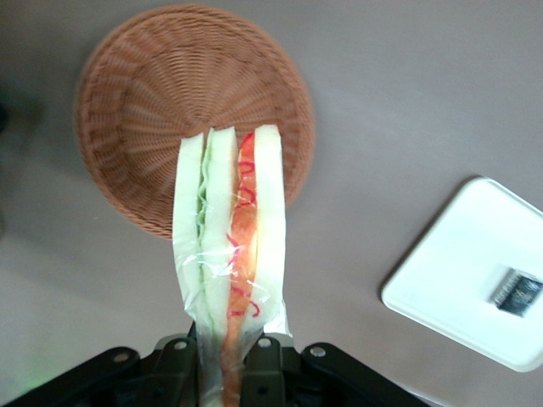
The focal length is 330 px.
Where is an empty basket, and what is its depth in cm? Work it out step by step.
Position in the image: (143, 110)
Opposite edges: (81, 148), (303, 82)
Size in pixels = √((303 - 81)² + (148 - 82)²) = 232 px
Actual size ≈ 28.7 cm
Distance = focal length × actual size / size in pixels = 330 × 28.7 / 232 = 40.8 cm
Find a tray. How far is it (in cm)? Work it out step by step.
Position in the image: (450, 280)
Opposite edges: (454, 339), (524, 200)
Size in pixels = √((524 - 454)² + (339 - 200)²) = 156 px
Actual size ≈ 28.1 cm
Distance = focal length × actual size / size in pixels = 330 × 28.1 / 156 = 59.4 cm
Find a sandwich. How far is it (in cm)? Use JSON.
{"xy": [228, 245], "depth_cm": 12.0}
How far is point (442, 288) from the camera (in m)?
0.571
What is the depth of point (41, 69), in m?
0.424
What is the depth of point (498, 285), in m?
0.574
